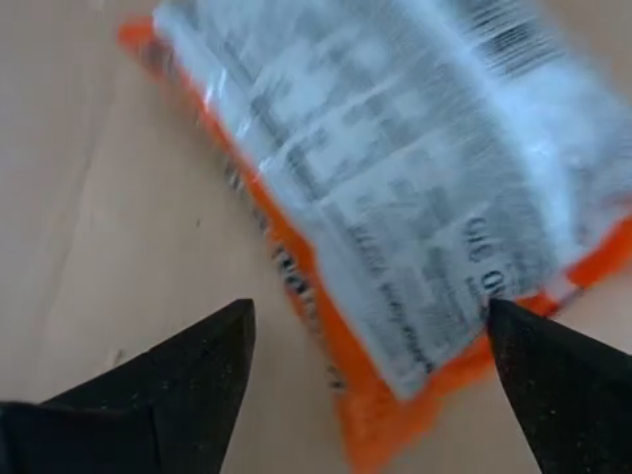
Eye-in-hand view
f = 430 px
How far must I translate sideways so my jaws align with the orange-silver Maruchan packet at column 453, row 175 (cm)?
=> Right by 1.8 centimeters.
